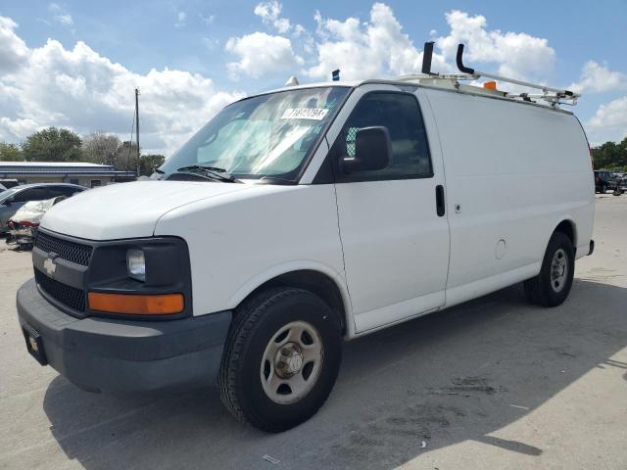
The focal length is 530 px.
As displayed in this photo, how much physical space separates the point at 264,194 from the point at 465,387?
2087 mm

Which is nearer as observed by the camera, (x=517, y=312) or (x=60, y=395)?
(x=60, y=395)

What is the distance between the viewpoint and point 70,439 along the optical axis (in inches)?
127

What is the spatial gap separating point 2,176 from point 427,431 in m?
42.7

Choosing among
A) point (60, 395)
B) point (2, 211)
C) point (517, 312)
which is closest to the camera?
point (60, 395)

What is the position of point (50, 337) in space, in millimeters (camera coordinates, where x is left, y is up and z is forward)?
(1433, -558, 2889)

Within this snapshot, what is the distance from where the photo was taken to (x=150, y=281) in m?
2.67

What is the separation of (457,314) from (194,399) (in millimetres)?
3153

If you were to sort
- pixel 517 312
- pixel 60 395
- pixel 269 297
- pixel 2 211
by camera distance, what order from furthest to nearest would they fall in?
pixel 2 211
pixel 517 312
pixel 60 395
pixel 269 297

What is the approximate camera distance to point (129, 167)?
63188 mm

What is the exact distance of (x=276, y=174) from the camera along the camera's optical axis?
10.8 feet

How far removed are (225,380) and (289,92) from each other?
221 cm

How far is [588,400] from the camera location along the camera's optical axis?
11.9ft

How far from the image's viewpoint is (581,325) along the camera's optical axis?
5344 millimetres

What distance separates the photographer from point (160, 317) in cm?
270

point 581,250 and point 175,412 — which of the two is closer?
point 175,412

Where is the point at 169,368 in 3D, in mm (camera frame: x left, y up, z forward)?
(723, -674, 2672)

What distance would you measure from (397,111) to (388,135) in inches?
28.9

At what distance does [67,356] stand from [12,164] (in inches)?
1874

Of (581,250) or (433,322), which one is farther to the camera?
(581,250)

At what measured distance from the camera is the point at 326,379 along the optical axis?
339 centimetres

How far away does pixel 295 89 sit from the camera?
4.03 m

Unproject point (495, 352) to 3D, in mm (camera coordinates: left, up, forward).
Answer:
(-1573, -1013, 4590)
